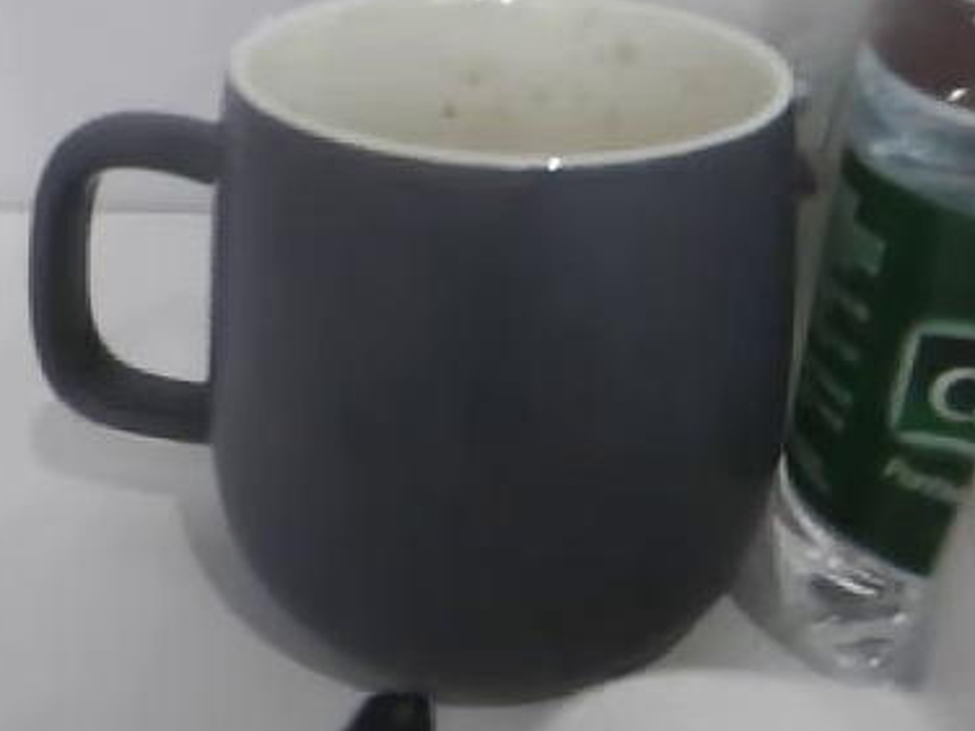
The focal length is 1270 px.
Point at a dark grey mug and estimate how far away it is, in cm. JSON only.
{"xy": [499, 359], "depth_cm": 15.4}
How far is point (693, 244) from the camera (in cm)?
15.6
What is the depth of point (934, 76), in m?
0.15
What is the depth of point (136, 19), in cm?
30.8
